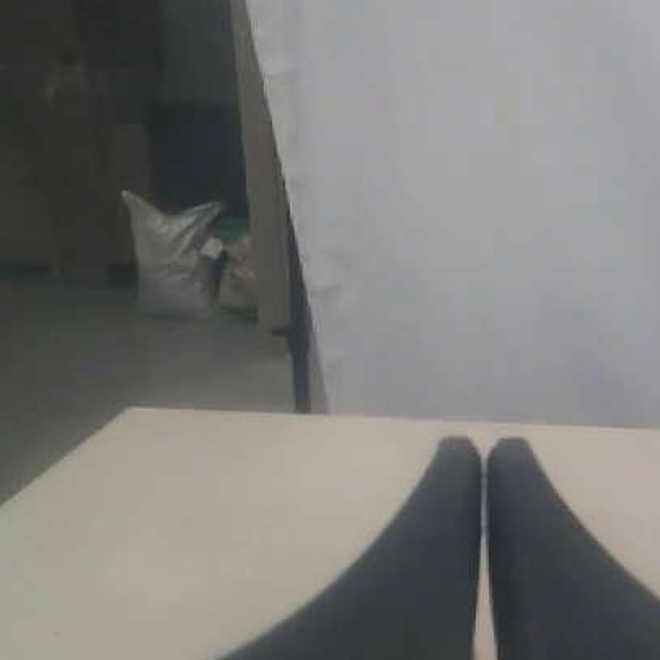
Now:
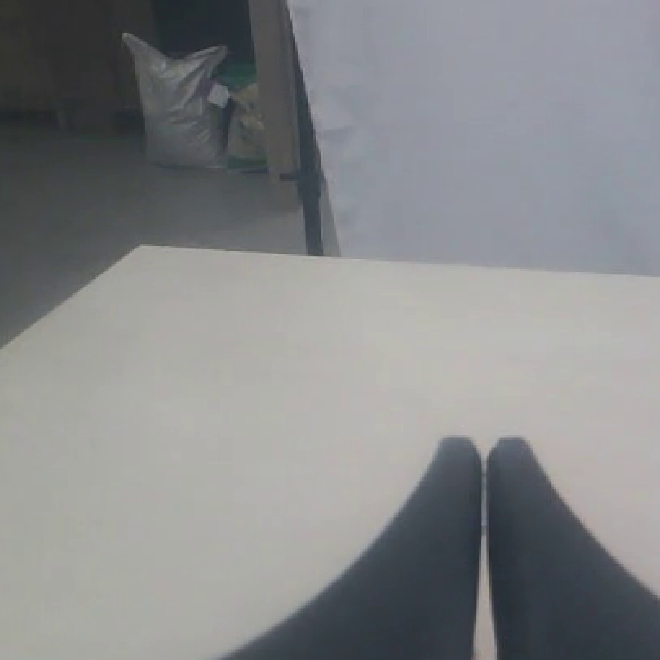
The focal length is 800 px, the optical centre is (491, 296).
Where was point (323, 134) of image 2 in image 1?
[314, 292]
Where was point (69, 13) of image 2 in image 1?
[71, 173]
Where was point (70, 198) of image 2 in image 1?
[59, 350]
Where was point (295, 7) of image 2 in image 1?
[290, 176]
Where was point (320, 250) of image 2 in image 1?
[307, 404]
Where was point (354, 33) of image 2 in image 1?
[345, 199]
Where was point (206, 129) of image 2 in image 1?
[198, 280]
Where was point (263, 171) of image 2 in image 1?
[253, 319]
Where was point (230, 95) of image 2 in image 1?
[223, 247]
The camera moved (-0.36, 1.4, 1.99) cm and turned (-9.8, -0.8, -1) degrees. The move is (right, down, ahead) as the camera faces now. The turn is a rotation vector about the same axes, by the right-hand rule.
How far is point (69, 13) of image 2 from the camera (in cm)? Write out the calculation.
Match in image 1: (71, 173)
Lens distortion: small
Without the rotation = (71, 173) rotated by (9.8, 0.8, 1) degrees = (71, 22)
Disparity in y = 22 − 13 = 9 px, too small to triangulate
Estimated depth ≈ 280.1 cm
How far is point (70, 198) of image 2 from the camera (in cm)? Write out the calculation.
Match in image 1: (59, 350)
Lens distortion: small
Without the rotation = (59, 350) rotated by (9.8, 0.8, 1) degrees = (72, 205)
Disparity in y = 205 − 198 = 7 px, too small to triangulate
Estimated depth ≈ 243.8 cm
